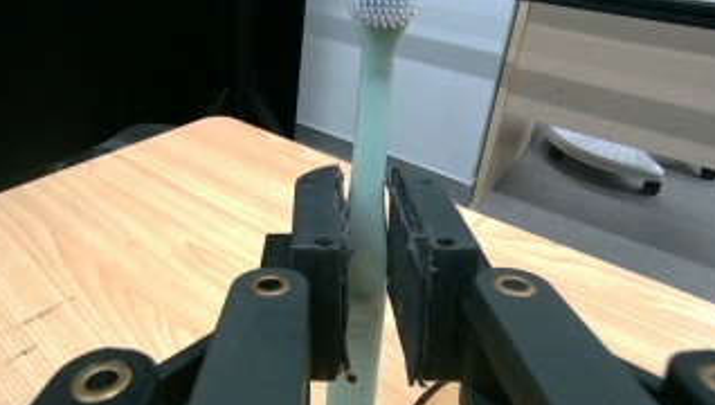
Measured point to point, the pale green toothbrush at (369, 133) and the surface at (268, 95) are 1638mm apart.
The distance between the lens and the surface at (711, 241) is 1605mm.
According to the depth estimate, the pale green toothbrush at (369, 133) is 97mm from the camera.
